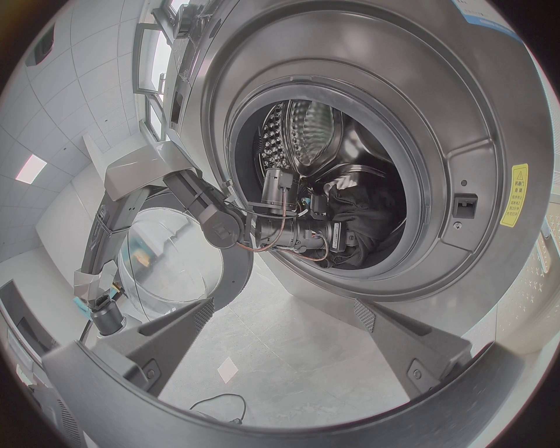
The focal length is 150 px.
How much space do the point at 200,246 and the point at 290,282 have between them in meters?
0.321

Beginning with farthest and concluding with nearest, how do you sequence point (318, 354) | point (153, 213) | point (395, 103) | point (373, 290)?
point (318, 354)
point (153, 213)
point (373, 290)
point (395, 103)

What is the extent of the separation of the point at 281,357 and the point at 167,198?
1.984 ft

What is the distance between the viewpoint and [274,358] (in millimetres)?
430

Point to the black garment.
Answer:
(374, 215)

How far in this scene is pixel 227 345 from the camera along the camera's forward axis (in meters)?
0.541

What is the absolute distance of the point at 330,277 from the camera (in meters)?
0.322

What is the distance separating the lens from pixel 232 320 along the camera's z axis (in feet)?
2.153

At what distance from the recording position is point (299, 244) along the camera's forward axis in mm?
241

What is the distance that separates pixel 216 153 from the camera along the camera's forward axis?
0.278 meters

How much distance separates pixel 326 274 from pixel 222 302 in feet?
1.087

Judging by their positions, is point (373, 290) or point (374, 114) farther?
point (373, 290)

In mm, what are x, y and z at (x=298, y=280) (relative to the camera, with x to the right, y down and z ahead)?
(53, 171, 440)

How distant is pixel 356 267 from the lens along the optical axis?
241 mm

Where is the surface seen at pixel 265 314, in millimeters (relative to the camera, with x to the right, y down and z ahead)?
(-68, 409, 615)

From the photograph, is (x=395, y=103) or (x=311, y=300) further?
(x=311, y=300)

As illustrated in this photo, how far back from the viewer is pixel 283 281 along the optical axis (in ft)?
1.820

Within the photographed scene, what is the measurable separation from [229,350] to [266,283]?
1.233 ft
